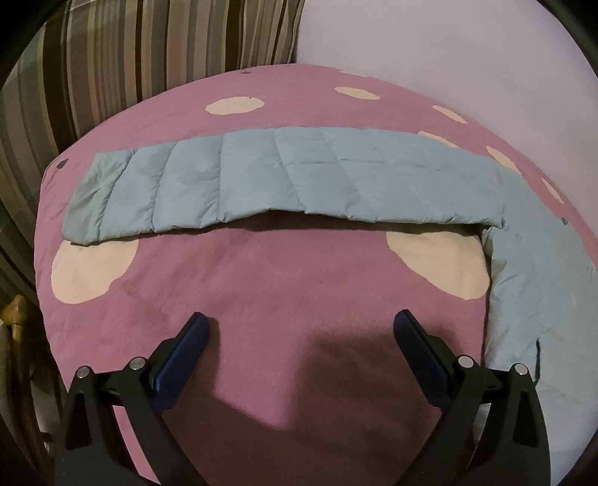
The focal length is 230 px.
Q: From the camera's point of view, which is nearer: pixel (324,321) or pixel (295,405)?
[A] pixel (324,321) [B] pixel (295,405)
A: [B] pixel (295,405)
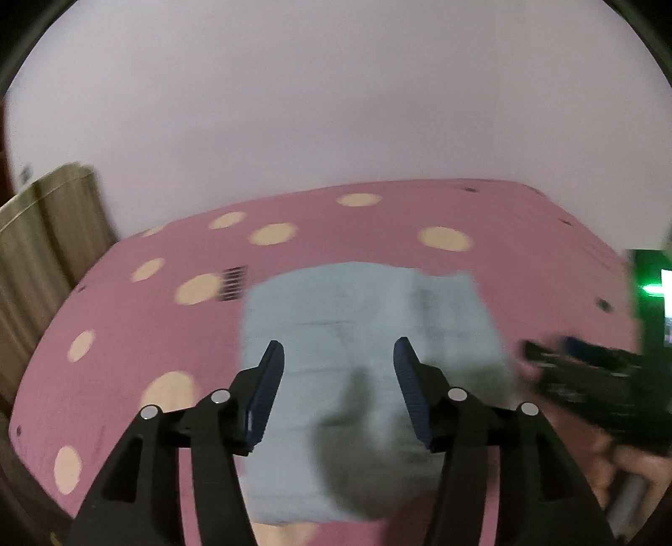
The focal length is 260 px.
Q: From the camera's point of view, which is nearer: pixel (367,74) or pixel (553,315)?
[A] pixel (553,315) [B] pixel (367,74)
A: [A] pixel (553,315)
